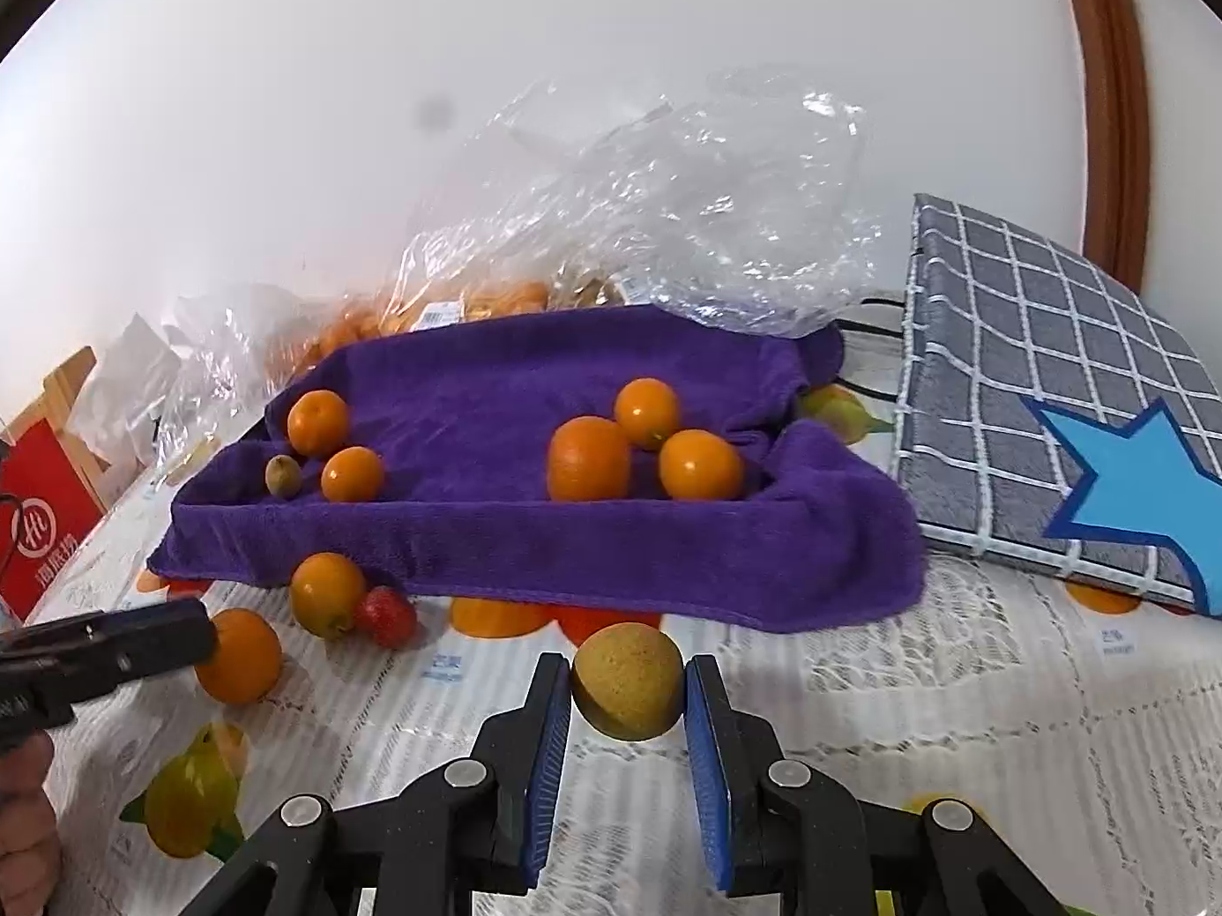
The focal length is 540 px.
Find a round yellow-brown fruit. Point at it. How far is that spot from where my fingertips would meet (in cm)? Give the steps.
Where the fingertips would meet: at (632, 681), depth ≈ 12.9 cm
Round yellow-brown fruit: at (628, 682), depth ≈ 10.9 cm
Forward = object depth - fingertip depth = 10.9 - 12.9 = -2.0 cm
Right of the fingertips ≈ -0.1 cm
Down from the fingertips ≈ -0.5 cm
Total distance = sqrt(forward^2 + right^2 + down^2) = sqrt((-2.0)^2 + (-0.1)^2 + (-0.5)^2) = 2.1 cm
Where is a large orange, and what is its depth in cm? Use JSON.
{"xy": [239, 654], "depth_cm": 16.3}
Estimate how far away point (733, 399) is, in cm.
28.3
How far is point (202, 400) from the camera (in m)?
0.367
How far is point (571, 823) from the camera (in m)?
0.132
